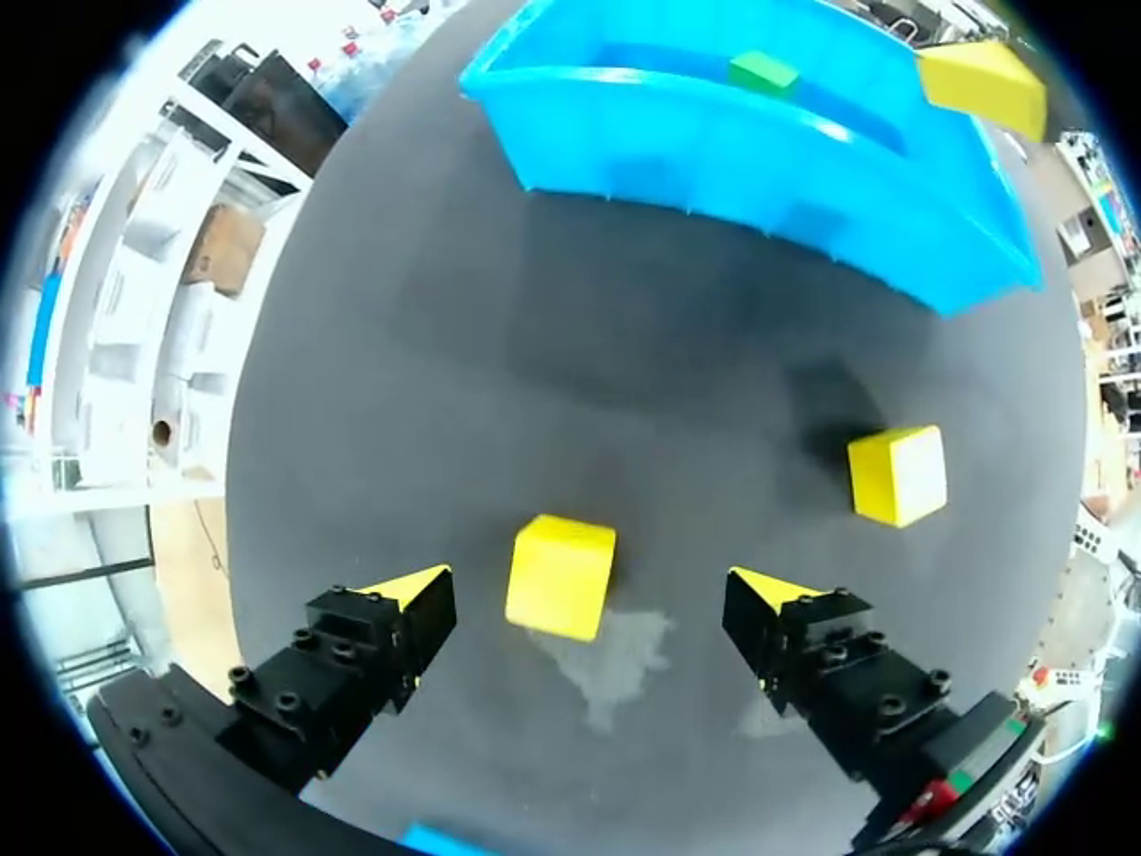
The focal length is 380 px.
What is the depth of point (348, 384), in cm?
15.2
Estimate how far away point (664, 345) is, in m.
0.139
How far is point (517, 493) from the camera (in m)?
0.142
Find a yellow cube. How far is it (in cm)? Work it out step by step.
Location: (560, 575)
Edges: (510, 566), (608, 587)
Apparent size = sqrt((608 - 510)^2 + (587 - 566)^2) = 100 px
Physical size ≈ 3.1 cm
Distance from the camera = focal length * physical size / apparent size = 380 * 3.1 / 100 = 11.8 cm
